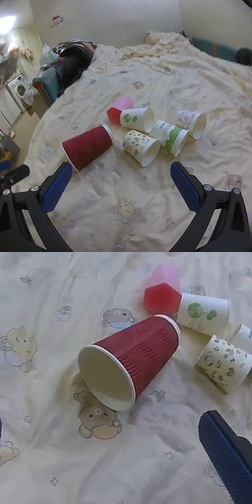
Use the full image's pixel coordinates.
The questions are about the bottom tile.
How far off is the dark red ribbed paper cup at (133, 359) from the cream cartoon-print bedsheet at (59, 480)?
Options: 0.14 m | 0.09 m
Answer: 0.14 m
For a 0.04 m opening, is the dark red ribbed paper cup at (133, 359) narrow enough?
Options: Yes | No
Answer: No
